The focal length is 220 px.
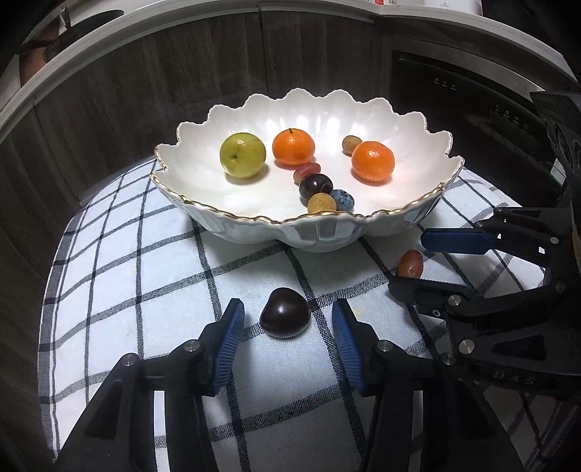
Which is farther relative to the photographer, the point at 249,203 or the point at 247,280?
the point at 249,203

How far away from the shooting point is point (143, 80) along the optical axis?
0.31 meters

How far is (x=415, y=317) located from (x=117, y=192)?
38.2cm

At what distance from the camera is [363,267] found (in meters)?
0.15

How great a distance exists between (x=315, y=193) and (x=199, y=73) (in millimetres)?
463

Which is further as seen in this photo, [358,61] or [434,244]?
[358,61]

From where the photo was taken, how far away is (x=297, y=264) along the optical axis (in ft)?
0.52

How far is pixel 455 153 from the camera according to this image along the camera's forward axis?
0.45 m

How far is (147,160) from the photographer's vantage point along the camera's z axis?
12.43 inches

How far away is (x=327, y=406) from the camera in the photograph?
95mm

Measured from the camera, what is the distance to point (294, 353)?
118 millimetres

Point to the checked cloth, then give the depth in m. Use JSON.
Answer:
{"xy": [145, 291], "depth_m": 0.147}

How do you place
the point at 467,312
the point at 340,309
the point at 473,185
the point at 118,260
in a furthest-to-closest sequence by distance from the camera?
the point at 473,185 > the point at 118,260 > the point at 340,309 > the point at 467,312

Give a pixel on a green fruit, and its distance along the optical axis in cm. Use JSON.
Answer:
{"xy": [242, 155], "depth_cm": 19.7}

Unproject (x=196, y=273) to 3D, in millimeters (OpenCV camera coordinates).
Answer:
(-69, 20, 158)

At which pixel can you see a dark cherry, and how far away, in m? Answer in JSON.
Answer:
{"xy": [285, 318], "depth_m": 0.114}

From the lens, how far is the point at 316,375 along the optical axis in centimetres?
10.8

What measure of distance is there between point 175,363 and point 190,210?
7.6cm

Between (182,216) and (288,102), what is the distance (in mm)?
221

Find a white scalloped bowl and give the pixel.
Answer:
(254, 218)

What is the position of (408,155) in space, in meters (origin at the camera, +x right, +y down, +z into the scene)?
(0.134, -0.103, 0.209)

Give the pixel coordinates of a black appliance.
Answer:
(472,109)

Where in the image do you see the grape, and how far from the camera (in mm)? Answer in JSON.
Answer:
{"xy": [410, 264], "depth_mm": 134}
